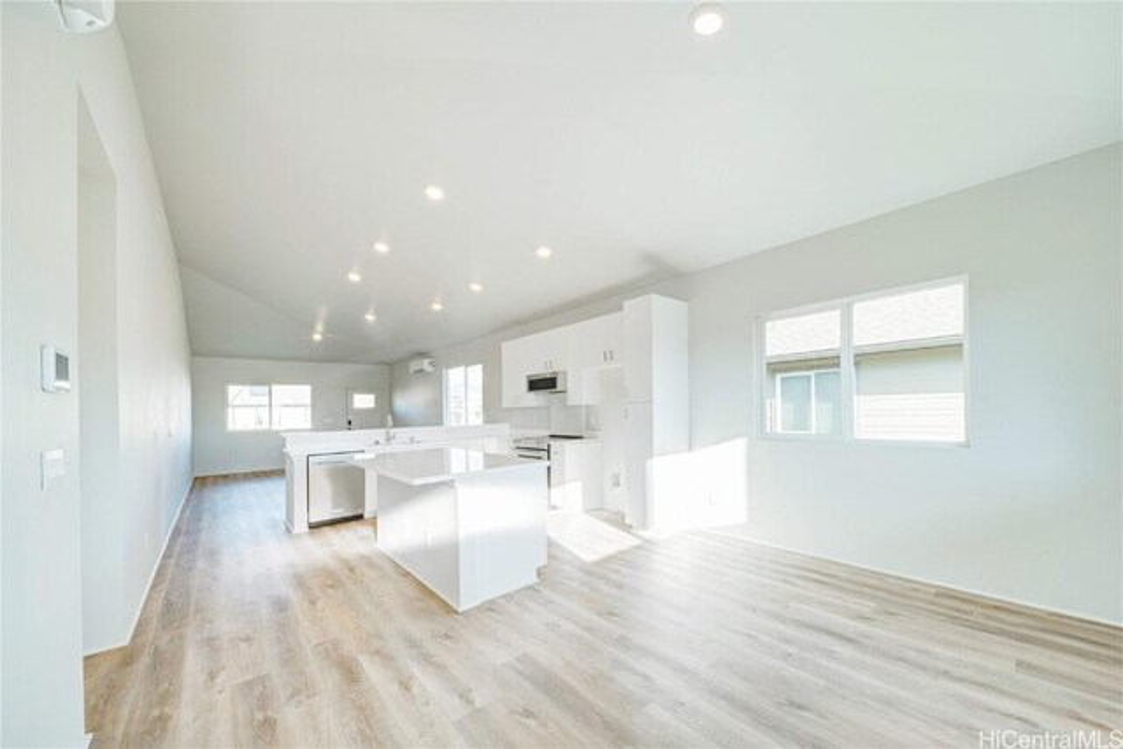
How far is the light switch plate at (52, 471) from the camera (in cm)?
136.2
